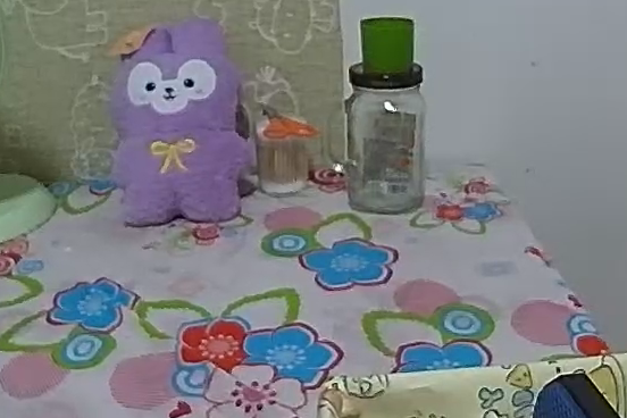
Query: Is the purple plush toy too wide to fit between the fingers when they open to 0.18 m?
Result: no
Query: The camera is staying still. Which way should the purple plush toy move so it's centred from side to side in the photo?
Result: right
